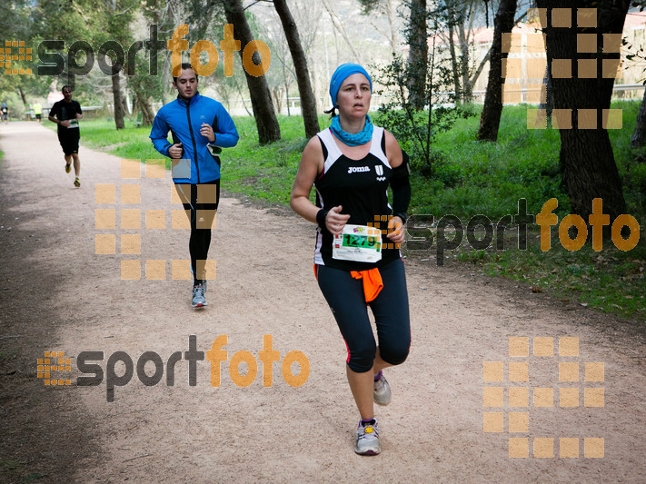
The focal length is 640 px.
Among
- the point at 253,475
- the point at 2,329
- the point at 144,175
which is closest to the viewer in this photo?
the point at 253,475

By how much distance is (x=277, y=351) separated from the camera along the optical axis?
5.58 m

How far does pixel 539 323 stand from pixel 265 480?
357 cm

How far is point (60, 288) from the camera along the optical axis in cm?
785

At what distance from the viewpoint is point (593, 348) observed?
5.57 m

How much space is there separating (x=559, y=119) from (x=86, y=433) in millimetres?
7643

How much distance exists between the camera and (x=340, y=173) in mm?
3711

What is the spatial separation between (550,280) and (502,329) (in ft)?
6.05

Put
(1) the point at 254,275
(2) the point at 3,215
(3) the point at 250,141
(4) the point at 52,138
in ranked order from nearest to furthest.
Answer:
1. (1) the point at 254,275
2. (2) the point at 3,215
3. (3) the point at 250,141
4. (4) the point at 52,138

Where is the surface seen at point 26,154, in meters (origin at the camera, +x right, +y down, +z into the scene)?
(-12.73, -3.75, 27.52)

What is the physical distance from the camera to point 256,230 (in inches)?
430

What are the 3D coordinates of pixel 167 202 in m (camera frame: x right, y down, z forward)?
(-3.27, -0.84, 13.49)

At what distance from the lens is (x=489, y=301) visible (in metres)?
6.98

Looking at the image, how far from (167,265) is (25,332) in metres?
2.59

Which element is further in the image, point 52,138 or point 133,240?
point 52,138

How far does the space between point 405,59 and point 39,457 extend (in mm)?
12851

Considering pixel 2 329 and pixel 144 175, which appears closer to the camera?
pixel 2 329

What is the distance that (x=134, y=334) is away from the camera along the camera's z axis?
6150 mm

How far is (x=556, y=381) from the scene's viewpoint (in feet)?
16.0

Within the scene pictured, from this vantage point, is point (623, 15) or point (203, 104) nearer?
point (203, 104)

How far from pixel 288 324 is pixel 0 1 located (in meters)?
38.4

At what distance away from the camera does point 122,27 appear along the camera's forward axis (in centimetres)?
3655

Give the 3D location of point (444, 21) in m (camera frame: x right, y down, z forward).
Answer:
(2.30, -4.17, 12.12)
